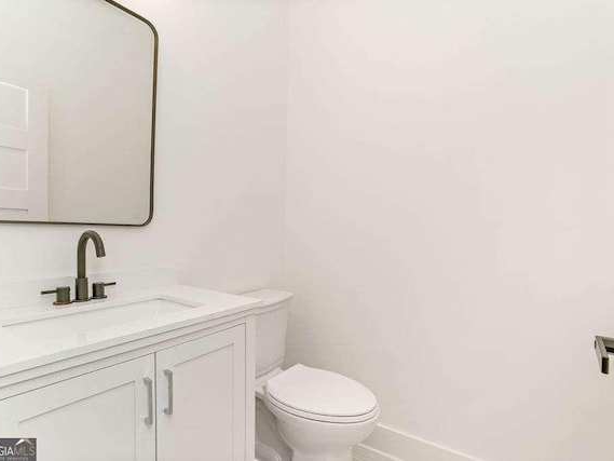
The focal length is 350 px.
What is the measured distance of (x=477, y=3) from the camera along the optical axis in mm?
1494

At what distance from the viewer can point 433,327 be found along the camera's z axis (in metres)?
1.62

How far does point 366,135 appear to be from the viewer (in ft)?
5.87

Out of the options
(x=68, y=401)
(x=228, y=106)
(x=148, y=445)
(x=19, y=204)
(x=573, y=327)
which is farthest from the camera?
(x=228, y=106)

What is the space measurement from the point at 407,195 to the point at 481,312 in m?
0.61

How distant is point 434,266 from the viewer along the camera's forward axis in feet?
5.30

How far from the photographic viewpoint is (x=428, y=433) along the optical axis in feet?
5.34

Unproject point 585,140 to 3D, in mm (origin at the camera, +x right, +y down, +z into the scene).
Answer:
(1038, -334, 1296)

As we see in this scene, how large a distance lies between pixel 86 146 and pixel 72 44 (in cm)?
33

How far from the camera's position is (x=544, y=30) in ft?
4.46

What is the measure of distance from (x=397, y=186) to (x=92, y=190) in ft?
4.18

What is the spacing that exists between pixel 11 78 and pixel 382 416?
198 cm

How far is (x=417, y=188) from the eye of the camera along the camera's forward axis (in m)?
1.65

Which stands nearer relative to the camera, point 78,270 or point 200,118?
point 78,270

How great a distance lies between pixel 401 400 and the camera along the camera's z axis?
5.59ft

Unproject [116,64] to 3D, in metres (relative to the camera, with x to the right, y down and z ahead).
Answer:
(-0.69, -0.60, 1.28)

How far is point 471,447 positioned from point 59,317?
1664 mm

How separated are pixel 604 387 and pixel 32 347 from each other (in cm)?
176

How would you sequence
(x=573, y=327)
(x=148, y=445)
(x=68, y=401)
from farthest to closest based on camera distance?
(x=573, y=327) > (x=148, y=445) > (x=68, y=401)

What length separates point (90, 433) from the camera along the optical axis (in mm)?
789

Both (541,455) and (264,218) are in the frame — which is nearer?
(541,455)

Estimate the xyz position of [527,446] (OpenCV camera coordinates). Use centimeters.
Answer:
(89, 87, 140)

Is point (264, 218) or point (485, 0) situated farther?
point (264, 218)
